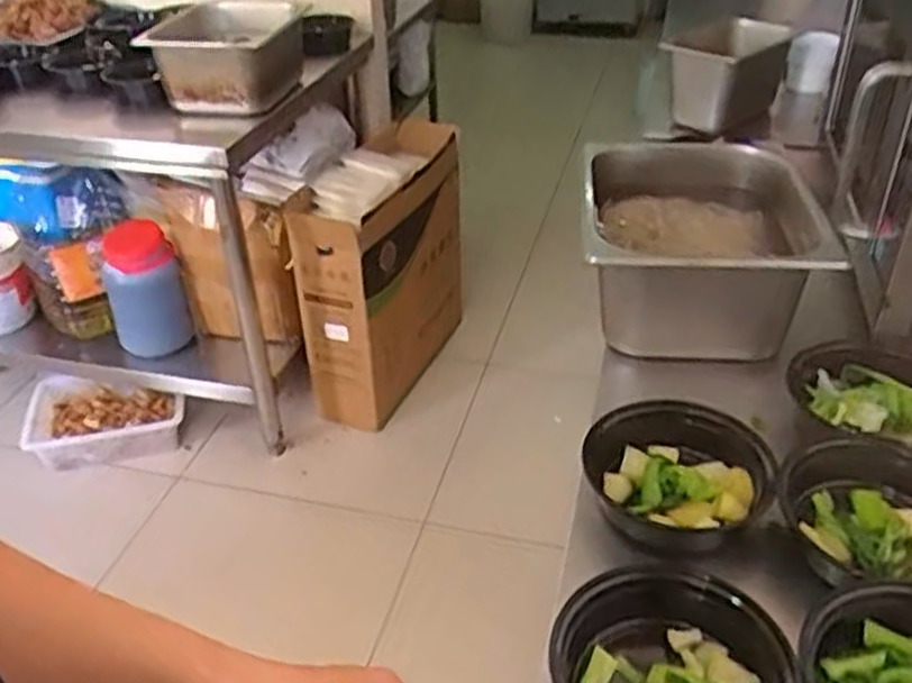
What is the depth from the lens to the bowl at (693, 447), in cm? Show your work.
Opposite edges: (582, 470), (779, 470)
Physical size parallel to the image plane ≈ 17.8 cm
Size in pixels = 779 − 582 = 197 px
Focal length ≈ 830 px
Distance = focal length × physical size / size in pixels = 830 × 17.8 / 197 = 75.0 cm
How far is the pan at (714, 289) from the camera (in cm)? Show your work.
Opposite edges: (584, 258), (848, 258)
Physical size parallel to the image plane ≈ 31.9 cm
Size in pixels = 848 − 584 = 264 px
Distance = focal length × physical size / size in pixels = 830 × 31.9 / 264 = 100.3 cm
